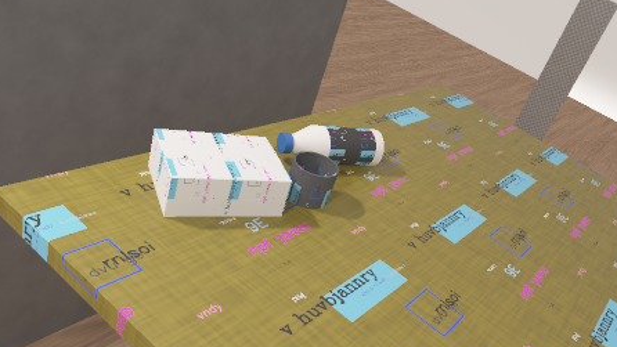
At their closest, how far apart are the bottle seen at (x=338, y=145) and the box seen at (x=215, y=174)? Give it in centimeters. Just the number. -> 4.3
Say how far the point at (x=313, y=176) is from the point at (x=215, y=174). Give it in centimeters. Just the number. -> 13.0
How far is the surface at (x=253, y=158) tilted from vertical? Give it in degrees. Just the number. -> 90
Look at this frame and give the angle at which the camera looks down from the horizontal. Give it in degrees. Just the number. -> 29
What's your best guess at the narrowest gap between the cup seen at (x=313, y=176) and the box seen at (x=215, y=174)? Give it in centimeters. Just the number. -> 2.1
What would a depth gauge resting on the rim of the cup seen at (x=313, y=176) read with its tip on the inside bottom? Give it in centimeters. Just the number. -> 4.7
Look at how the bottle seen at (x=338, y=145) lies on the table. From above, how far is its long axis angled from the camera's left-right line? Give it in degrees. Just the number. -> 24
